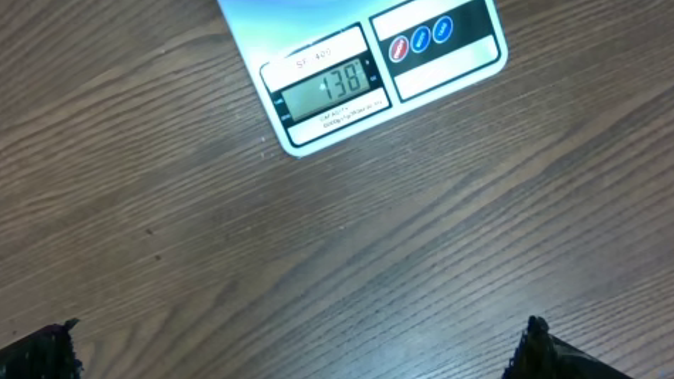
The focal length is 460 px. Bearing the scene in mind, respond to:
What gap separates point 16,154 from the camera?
301 mm

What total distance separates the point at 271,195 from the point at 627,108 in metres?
0.242

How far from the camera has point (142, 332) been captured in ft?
1.054

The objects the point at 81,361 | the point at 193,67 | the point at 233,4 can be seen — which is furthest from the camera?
the point at 81,361

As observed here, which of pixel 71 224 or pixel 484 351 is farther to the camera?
pixel 484 351

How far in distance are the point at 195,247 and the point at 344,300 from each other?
110mm

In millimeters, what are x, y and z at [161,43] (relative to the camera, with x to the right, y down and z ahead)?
(-117, -97, 297)

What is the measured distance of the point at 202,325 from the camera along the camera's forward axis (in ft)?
1.058

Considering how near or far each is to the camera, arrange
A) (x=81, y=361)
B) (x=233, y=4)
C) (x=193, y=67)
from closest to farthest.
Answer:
(x=233, y=4), (x=193, y=67), (x=81, y=361)

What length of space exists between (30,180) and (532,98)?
34.6cm

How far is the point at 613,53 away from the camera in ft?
1.019

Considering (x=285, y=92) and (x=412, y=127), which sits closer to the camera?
(x=285, y=92)

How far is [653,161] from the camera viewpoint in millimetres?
321

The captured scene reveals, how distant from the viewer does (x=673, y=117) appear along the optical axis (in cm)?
31.8

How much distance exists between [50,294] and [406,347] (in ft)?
0.846

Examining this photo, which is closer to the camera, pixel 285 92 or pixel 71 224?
pixel 285 92

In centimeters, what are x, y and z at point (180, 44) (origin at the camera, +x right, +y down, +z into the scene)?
(-10.4, -9.6, 29.8)

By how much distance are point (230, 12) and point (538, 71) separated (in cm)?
20.1

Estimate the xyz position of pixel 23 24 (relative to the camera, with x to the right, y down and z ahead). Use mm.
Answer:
(-210, -110, 291)

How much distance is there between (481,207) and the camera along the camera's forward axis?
0.320m

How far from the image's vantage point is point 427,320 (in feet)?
1.077

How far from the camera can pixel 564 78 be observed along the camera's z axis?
31.1 centimetres

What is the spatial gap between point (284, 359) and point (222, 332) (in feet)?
0.160
